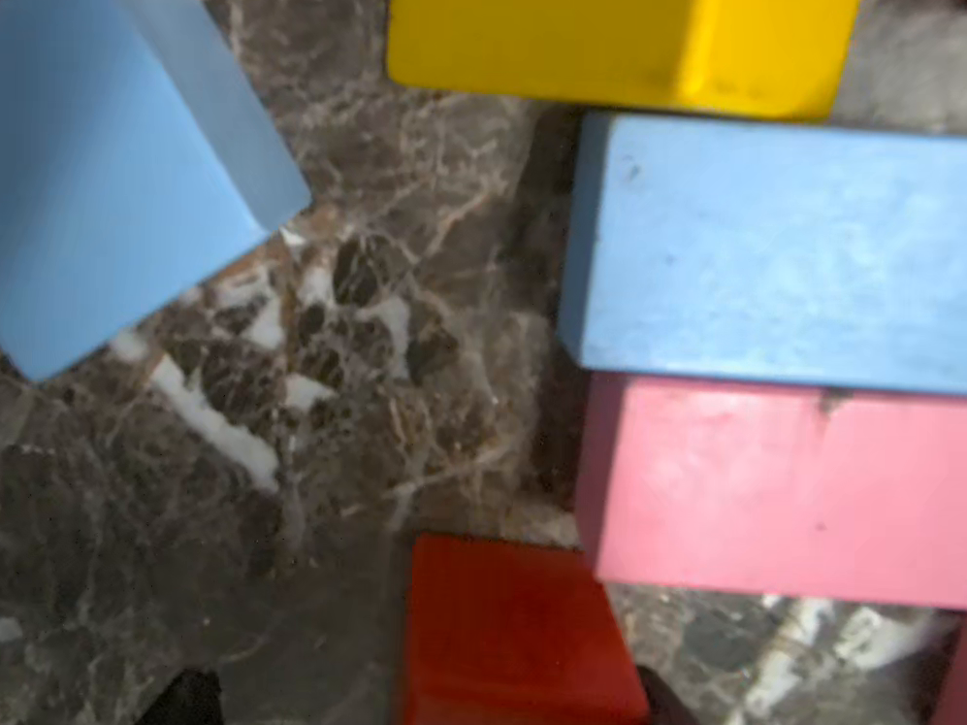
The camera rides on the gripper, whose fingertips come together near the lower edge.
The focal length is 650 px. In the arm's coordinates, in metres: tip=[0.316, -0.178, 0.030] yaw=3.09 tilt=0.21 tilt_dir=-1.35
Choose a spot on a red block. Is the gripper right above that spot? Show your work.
Red block: at (520, 692)
Spot straight below the gripper: (403, 695)
Gap right in the image: about 0.014 m
Gap up in the image: about 0.014 m
Image right, in the arm's axes = (cos(yaw), sin(yaw)) = (cos(3.09), sin(3.09)) = (-0.999, 0.052)
Image up, in the arm's axes = (-sin(yaw), cos(yaw)) = (-0.052, -0.999)
Move = gap right * image right + gap up * image up = 0.014 * (-0.999, 0.052) + 0.014 * (-0.052, -0.999) = (-0.015, -0.013) m
Target = tip + move = (0.316, -0.178) + (-0.015, -0.013) = (0.301, -0.191) m
Distance to move = sqrt((-0.015)^2 + (-0.013)^2) = 0.01985 m
Lined up (within 0.02 m)? 0.01985 < 0.02, so yes
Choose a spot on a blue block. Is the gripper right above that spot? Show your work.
Blue block: at (80, 162)
Spot straight below the gripper: (403, 695)
Gap right in the image: about -0.030 m
Gap up in the image: about 0.072 m
Image right, in the arm's axes = (cos(yaw), sin(yaw)) = (cos(3.09), sin(3.09)) = (-0.999, 0.052)
Image up, in the arm's axes = (-sin(yaw), cos(yaw)) = (-0.052, -0.999)
Move = gap right * image right + gap up * image up = -0.030 * (-0.999, 0.052) + 0.072 * (-0.052, -0.999) = (0.026, -0.073) m
Target = tip + move = (0.316, -0.178) + (0.026, -0.073) = (0.342, -0.251) m
Distance to move = sqrt(0.026^2 + (-0.073)^2) = 0.077 m
Lined up (within 0.02 m)? 0.077 >= 0.02, so no
